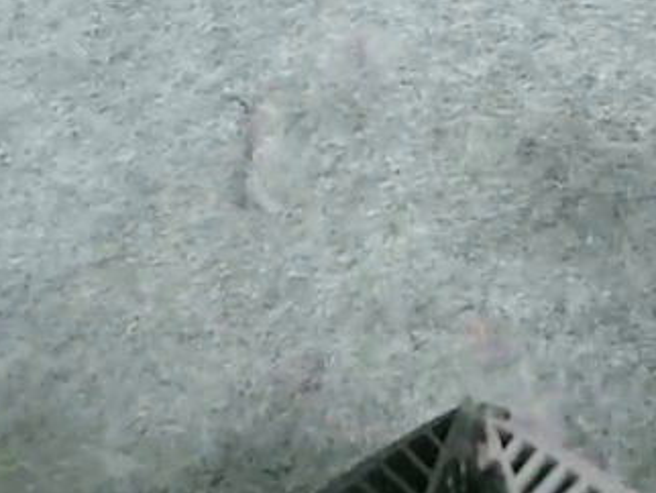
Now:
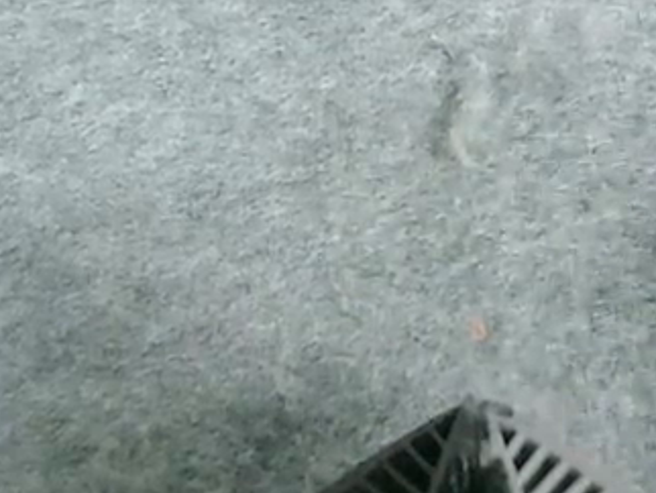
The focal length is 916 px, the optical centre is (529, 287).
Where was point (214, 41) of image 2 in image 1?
[7, 134]
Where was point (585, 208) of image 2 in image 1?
[394, 230]
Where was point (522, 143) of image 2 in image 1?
[326, 178]
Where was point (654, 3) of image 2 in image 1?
[442, 16]
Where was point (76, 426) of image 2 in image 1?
out of view
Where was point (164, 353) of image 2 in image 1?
out of view
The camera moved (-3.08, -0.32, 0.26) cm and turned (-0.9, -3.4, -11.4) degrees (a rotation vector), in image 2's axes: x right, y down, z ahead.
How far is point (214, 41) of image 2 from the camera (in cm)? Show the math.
Same point in image 1: (7, 134)
Lens distortion: small
With the camera's turn undone = (7, 134) rotated by (0.9, 3.4, 11.4) degrees = (115, 32)
Disparity in x = 115 - 214 = -99 px
Pixels from centre = 115 - 529 = -414 px
Depth = (focal length * move right - pixels from centre * move ahead) / disparity = (916 * (-3.08) - (-414) * 0.26) / (-99) = (-2821.28 - (-107.64)) / (-99) = -2713.64 / (-99) = 27.4 cm
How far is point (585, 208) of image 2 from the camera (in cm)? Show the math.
Same point in image 1: (394, 230)
Lens distortion: small
With the camera's turn undone = (394, 230) rotated by (0.9, 3.4, 11.4) degrees = (464, 196)
Disparity in x = 464 - 585 = -121 px
Pixels from centre = 464 - 529 = -65 px
Depth = (focal length * move right - pixels from centre * move ahead) / disparity = (916 * (-3.08) - (-65) * 0.26) / (-121) = (-2821.28 - (-16.9)) / (-121) = -2804.38 / (-121) = 23.2 cm
